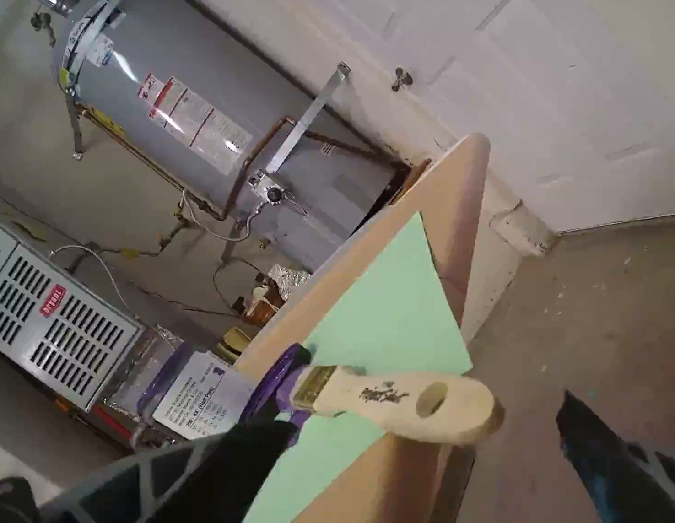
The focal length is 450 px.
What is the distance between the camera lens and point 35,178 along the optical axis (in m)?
2.21

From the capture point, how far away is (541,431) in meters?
1.09

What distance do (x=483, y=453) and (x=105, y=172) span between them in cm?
210.5

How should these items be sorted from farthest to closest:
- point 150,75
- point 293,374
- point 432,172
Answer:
point 150,75 → point 432,172 → point 293,374

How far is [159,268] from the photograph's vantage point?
226.1 centimetres

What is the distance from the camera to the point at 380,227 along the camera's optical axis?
0.43m

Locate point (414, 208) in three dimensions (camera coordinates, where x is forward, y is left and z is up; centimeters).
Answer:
(35.8, -6.0, 4.4)

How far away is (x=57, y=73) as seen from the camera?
1831 millimetres

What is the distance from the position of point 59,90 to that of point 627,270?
2.60 meters

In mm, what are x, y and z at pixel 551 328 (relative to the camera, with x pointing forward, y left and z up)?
(1350, -689, -209)

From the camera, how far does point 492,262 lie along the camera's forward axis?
5.928ft

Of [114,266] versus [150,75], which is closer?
[150,75]

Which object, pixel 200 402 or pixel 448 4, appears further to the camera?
pixel 448 4

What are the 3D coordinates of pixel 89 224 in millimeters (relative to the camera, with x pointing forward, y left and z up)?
(2231, 1202, 188)

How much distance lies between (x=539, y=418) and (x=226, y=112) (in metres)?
1.56

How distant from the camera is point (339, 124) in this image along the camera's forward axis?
199.6 cm

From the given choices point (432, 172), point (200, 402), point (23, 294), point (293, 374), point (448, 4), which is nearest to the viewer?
point (293, 374)

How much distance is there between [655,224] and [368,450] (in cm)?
146.3

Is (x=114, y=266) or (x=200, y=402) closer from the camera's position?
(x=200, y=402)

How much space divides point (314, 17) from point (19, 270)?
131.2 cm

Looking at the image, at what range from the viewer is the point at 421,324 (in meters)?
0.18

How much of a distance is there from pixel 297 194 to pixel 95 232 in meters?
1.11

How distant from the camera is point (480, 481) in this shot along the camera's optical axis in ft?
3.85
